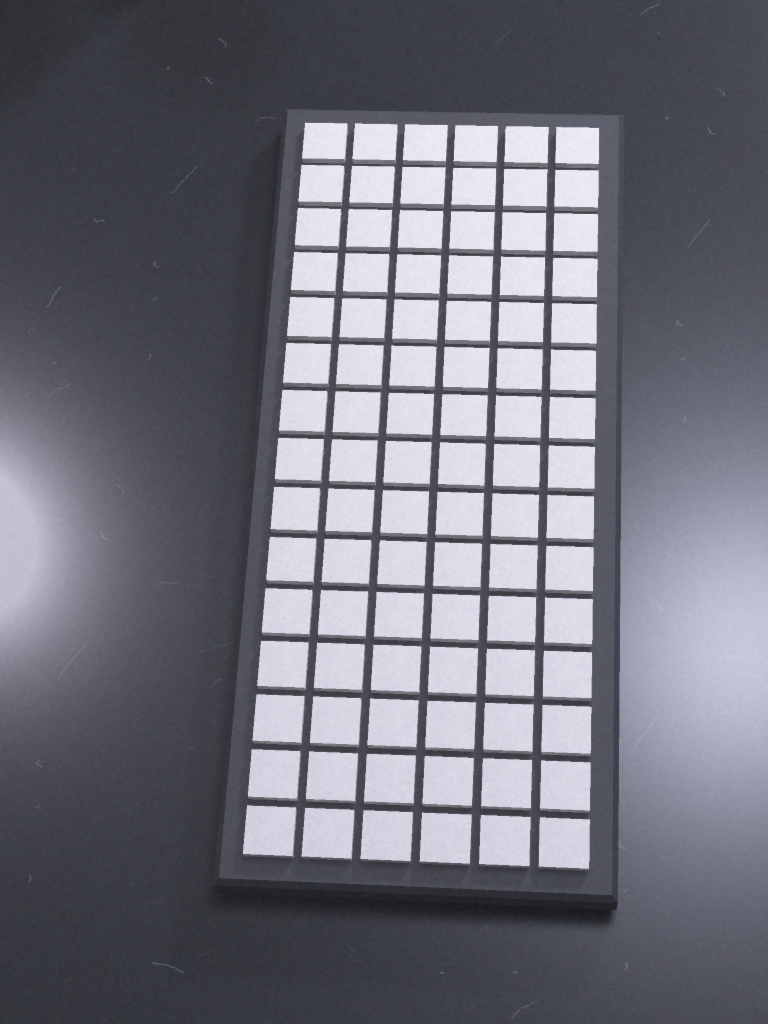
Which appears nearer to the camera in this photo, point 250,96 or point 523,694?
point 523,694

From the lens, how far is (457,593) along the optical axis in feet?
2.208

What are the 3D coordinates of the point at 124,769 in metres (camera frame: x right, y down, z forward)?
(-0.088, 0.087, 0.668)

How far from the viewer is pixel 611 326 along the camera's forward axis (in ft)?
2.335

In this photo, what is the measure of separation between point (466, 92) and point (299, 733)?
272 mm

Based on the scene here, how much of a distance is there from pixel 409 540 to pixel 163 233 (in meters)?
0.165

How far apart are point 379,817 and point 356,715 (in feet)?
0.116

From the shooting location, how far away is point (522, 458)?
689 mm

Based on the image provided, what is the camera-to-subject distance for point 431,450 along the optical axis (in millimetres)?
695

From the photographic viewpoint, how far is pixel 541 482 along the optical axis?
688mm

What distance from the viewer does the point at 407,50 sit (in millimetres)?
782

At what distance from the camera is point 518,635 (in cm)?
66.2

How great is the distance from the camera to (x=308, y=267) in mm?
724

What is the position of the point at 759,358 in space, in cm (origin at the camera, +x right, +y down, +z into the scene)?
(13.7, -5.6, 71.9)

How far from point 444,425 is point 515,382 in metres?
0.030

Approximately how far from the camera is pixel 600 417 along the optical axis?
0.697 m

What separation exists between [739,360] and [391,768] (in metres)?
0.202

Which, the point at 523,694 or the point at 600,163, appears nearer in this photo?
the point at 523,694

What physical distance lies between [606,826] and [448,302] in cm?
19.9

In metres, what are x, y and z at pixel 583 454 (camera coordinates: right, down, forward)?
(0.069, -0.020, 0.688)

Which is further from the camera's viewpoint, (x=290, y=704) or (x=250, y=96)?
(x=250, y=96)
